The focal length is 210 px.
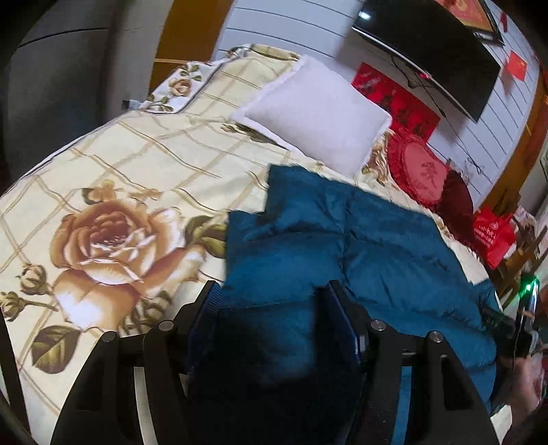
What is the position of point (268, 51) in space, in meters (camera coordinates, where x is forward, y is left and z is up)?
(0.595, 0.024, 0.684)

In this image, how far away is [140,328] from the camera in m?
0.13

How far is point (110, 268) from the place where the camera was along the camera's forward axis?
0.15 metres

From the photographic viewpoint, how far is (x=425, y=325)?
10.7 cm

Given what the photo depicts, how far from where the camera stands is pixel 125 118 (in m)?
0.30

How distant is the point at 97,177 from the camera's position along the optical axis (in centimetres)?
21.2

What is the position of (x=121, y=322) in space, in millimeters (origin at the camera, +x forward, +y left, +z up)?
(129, 127, -77)

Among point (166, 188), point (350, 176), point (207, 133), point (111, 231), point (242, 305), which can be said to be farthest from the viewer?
point (350, 176)

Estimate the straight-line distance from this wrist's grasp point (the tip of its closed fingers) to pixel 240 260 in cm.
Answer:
2.6

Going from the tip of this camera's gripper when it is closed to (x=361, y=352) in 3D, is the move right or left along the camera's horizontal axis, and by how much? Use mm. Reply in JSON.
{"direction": "right", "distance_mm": 33}

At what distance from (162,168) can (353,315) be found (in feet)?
1.01

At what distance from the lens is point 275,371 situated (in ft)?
0.28

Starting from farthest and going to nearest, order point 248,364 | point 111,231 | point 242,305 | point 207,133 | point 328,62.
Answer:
point 328,62, point 207,133, point 111,231, point 242,305, point 248,364

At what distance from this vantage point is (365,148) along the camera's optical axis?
571mm

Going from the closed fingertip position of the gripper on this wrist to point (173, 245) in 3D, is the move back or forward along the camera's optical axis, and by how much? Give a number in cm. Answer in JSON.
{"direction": "forward", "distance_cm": 7.5}

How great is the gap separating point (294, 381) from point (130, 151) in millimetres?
363

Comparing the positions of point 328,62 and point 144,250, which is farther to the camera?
point 328,62

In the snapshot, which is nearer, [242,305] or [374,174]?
[242,305]

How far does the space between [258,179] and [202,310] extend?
0.27 metres

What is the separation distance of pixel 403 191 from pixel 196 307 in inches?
38.02

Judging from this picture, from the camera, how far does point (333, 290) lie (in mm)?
102

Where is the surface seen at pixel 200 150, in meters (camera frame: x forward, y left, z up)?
(0.358, 0.138, 0.149)

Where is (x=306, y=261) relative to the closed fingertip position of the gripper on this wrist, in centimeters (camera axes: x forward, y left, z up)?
(-0.2, -2.0, 1.5)

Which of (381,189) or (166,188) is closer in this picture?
(166,188)

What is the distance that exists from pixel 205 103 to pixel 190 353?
2.216ft

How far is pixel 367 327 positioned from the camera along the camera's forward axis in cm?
7.3

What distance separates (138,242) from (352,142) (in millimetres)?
570
